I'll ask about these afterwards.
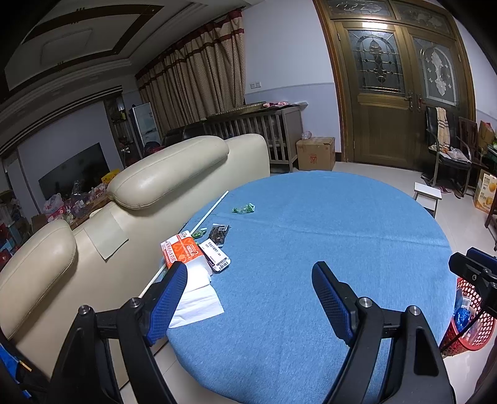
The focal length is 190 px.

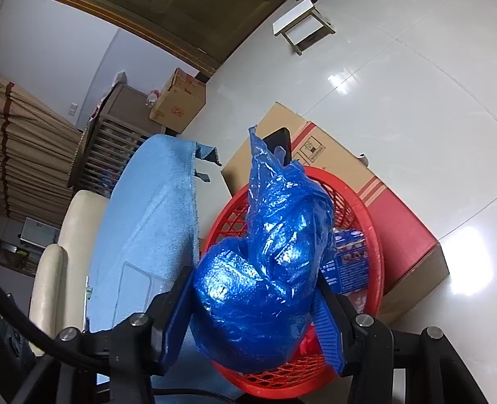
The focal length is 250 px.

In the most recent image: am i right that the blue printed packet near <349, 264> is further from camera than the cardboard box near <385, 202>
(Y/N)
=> N
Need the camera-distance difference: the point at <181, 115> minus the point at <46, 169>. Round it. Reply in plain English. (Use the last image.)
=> Looks like -18in.
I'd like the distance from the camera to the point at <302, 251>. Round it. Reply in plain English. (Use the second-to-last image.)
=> 17in, roughly.
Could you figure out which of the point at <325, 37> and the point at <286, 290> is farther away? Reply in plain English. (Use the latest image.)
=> the point at <325, 37>
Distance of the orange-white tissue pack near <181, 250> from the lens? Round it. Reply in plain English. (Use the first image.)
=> The orange-white tissue pack near <181, 250> sits about 16in away.
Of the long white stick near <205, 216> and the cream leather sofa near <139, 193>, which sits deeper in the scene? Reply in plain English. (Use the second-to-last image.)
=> The long white stick, it's more distant.
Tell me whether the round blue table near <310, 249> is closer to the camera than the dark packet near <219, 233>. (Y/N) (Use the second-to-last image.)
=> Y
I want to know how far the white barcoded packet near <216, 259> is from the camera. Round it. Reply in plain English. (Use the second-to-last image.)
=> That's 18in.
